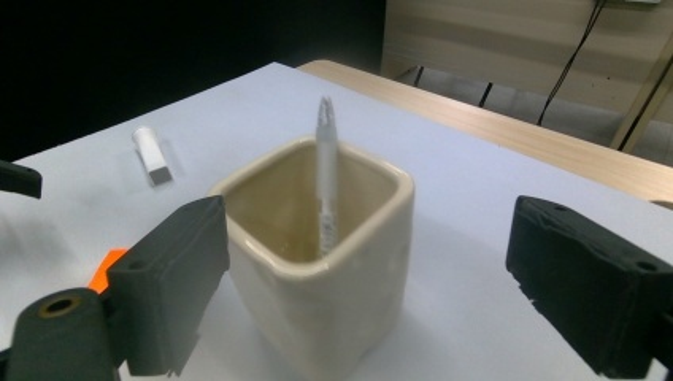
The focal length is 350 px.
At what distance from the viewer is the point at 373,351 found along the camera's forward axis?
8.20 inches

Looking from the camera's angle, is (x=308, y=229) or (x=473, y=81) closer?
(x=308, y=229)

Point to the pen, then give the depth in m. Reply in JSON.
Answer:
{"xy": [324, 178], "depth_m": 0.196}

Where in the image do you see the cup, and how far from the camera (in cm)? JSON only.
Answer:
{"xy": [318, 262], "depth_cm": 12.7}

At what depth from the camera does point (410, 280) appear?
0.245 m

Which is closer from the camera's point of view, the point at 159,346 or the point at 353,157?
the point at 159,346

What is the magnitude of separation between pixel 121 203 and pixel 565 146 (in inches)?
18.66

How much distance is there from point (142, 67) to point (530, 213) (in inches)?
30.95

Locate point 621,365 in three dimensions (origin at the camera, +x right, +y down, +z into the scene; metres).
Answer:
(0.055, 0.034, 0.066)

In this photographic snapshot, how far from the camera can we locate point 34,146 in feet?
2.040

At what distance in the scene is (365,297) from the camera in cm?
15.8

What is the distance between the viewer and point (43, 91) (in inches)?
23.34

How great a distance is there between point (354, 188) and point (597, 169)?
0.309m

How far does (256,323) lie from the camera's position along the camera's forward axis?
0.210m

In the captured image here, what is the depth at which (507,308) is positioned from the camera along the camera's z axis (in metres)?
0.223

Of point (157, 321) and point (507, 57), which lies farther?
point (507, 57)

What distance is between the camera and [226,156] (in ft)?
1.241

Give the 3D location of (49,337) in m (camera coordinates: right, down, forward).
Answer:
(-0.042, 0.022, 0.050)

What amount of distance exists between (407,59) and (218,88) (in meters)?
1.322

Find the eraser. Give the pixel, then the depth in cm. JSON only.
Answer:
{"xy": [149, 154], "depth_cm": 35.3}
